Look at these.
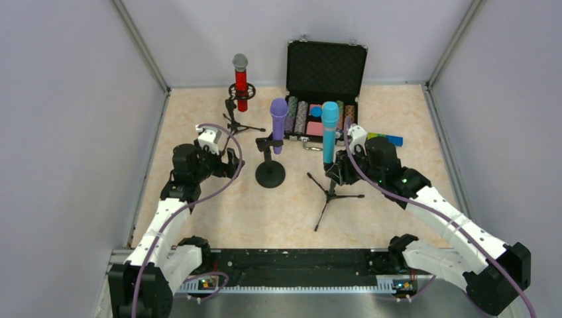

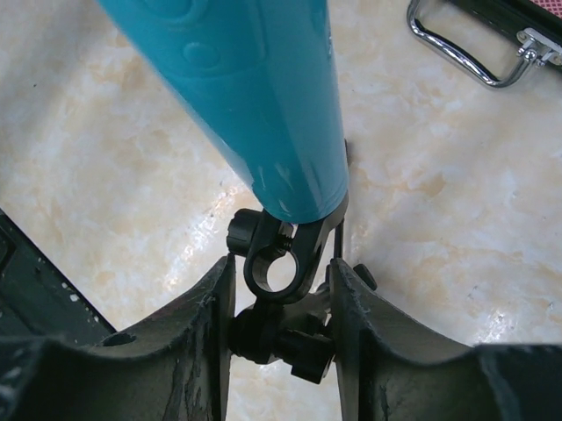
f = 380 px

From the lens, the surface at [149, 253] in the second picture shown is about 370mm away.
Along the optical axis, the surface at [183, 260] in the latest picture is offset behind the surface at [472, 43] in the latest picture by 64mm.
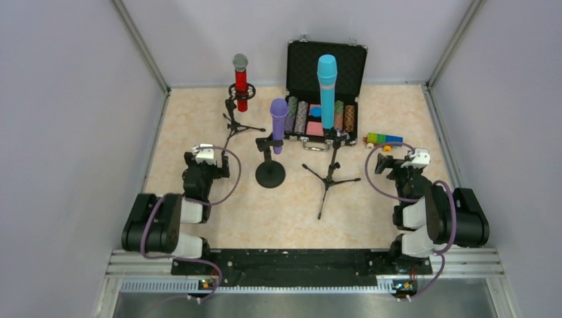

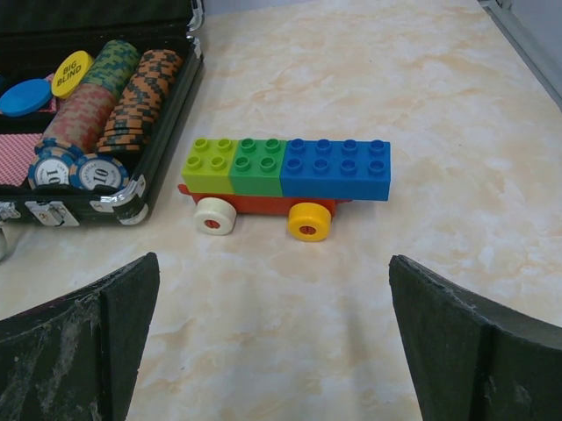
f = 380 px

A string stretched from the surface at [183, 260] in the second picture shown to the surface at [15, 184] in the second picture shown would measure 238mm.
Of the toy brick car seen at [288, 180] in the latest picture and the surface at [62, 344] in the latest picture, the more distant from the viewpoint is the toy brick car seen at [288, 180] in the latest picture.
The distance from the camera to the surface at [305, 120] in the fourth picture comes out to 325mm.
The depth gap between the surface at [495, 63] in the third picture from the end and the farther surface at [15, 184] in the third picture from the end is 153mm.
